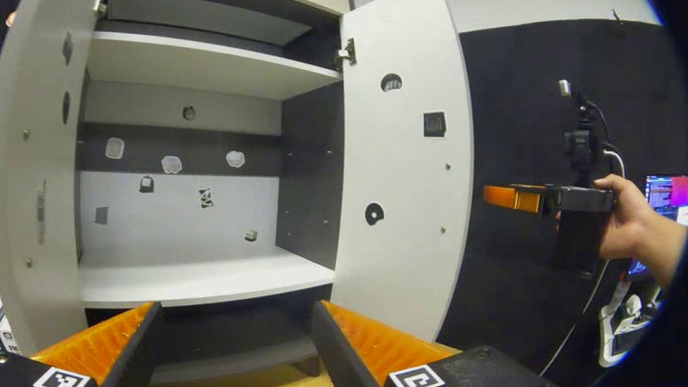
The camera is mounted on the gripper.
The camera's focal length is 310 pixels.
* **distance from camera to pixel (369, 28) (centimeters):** 50.1
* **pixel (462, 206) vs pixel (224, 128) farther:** pixel (224, 128)
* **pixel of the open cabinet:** (200, 206)
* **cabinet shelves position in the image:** (200, 278)
